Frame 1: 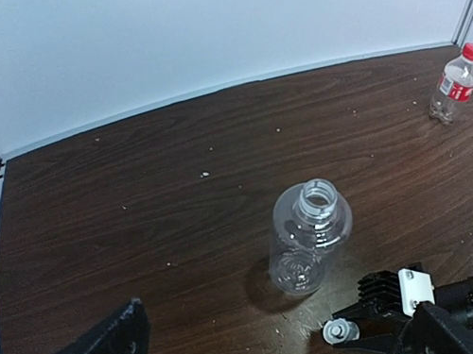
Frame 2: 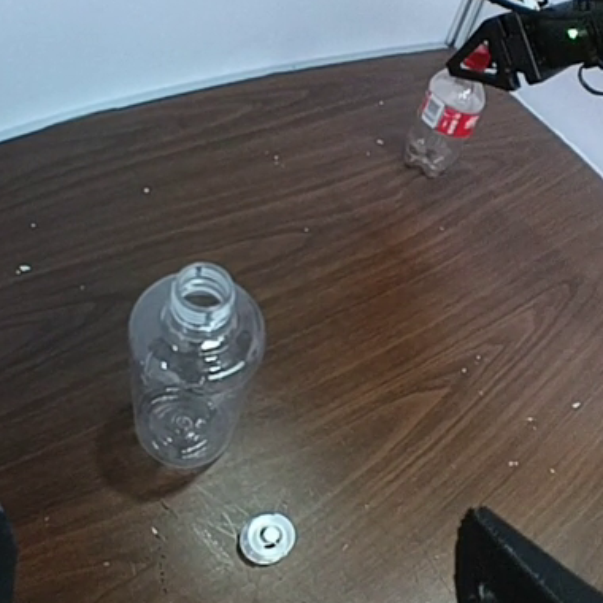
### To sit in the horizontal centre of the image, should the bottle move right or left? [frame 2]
right

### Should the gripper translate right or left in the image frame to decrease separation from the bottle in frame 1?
right

